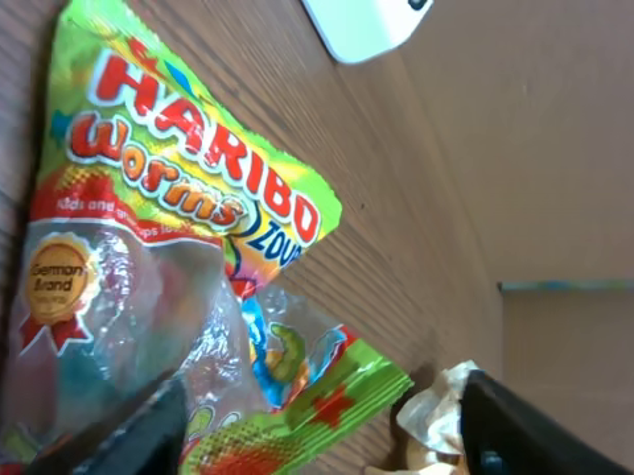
Comparing the point at (626, 298) and the point at (424, 393), the more distant object is the point at (626, 298).
Comparing the point at (580, 189) and the point at (498, 283), the more distant object is the point at (498, 283).
Comparing the point at (402, 350) and the point at (329, 107), the more distant object is the point at (402, 350).
From the viewpoint of this photo, the point at (547, 239) is 72.0 cm away.
